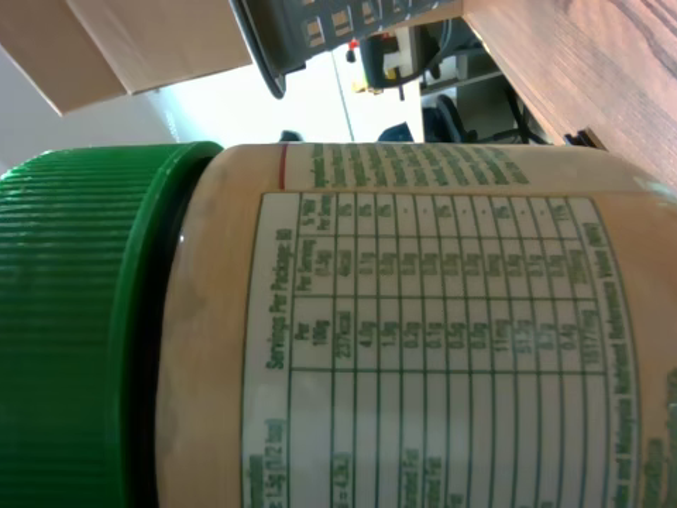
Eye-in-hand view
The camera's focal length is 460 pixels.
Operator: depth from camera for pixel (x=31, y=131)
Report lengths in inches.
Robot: I'd estimate 97.1 in.
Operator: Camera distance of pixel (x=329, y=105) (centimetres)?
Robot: Close to 298.5 cm.
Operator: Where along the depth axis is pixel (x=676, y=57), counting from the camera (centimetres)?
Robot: 29.8 cm or so.
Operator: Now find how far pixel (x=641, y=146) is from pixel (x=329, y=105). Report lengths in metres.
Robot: Best guess: 2.787 m.
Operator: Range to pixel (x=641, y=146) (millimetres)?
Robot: Its depth is about 359 mm.
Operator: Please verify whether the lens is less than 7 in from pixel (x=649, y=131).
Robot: no
